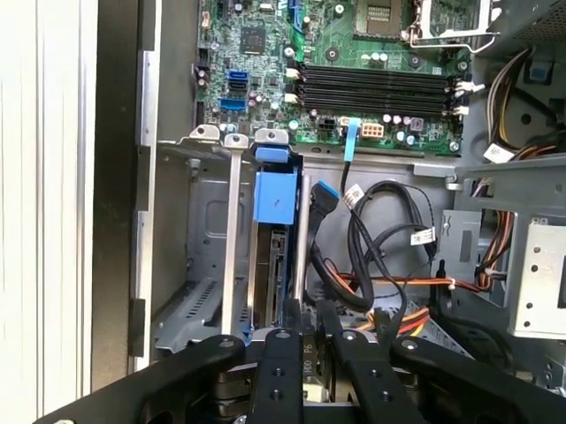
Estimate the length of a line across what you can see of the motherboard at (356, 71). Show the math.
True span ≈ 23.5 cm
Edge pixels: (197, 60), (466, 80)
Span in the image = √((466 - 197)² + (80 - 60)²) = 270 px
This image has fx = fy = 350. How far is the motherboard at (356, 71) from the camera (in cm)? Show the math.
Depth = focal length × true span / span in the image = 350 × 23.5 / 270 = 30.5 cm
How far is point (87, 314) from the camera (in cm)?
18.0
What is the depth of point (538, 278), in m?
0.18
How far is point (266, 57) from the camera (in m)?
0.31
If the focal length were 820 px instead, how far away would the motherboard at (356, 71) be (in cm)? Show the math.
Depth = focal length × true span / span in the image = 820 × 23.5 / 270 = 71.4 cm
